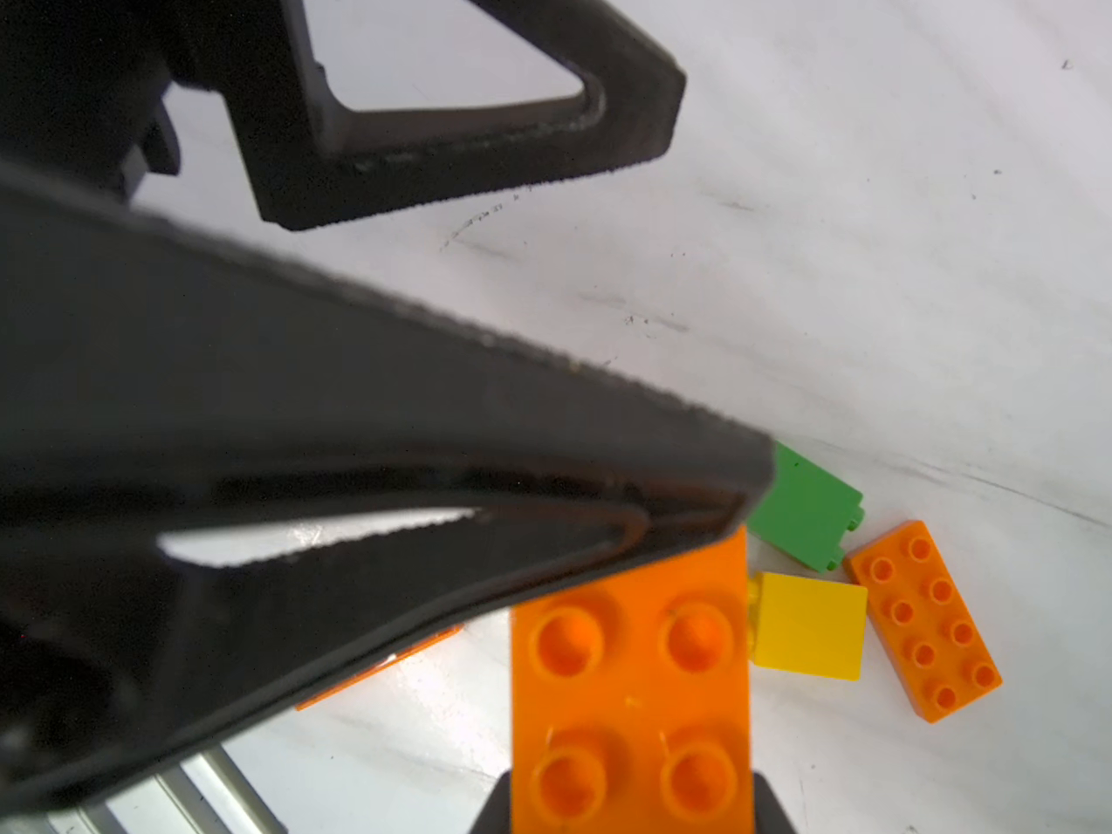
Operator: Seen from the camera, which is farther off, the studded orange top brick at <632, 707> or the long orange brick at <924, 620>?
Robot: long orange brick
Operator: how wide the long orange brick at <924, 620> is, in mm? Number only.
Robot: 34
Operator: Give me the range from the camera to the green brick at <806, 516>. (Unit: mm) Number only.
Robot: 213
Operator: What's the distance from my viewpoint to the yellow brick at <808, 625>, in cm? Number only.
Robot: 21.1
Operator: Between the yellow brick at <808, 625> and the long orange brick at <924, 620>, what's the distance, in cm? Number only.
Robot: 4.5
